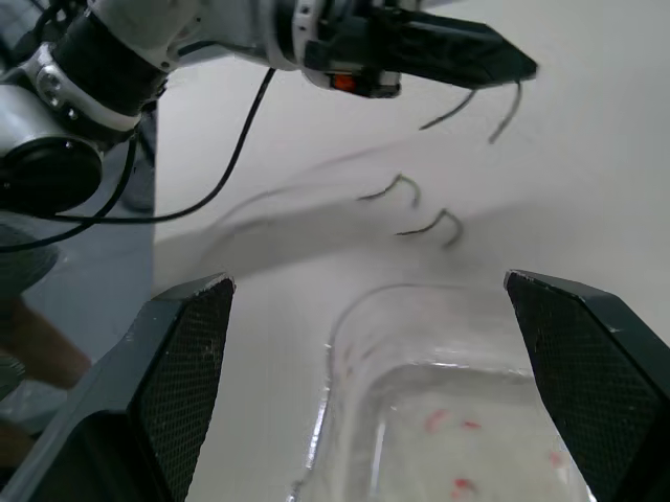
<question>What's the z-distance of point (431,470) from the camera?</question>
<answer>0.217 m</answer>
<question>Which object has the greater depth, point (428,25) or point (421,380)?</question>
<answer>Point (421,380)</answer>
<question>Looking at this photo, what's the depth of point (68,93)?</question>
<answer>0.252 m</answer>
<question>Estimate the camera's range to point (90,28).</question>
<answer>0.240 m</answer>
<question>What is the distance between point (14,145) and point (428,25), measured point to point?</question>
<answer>0.250 m</answer>
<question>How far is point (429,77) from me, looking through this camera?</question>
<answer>0.224 m</answer>
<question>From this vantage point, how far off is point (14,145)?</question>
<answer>0.242 m</answer>
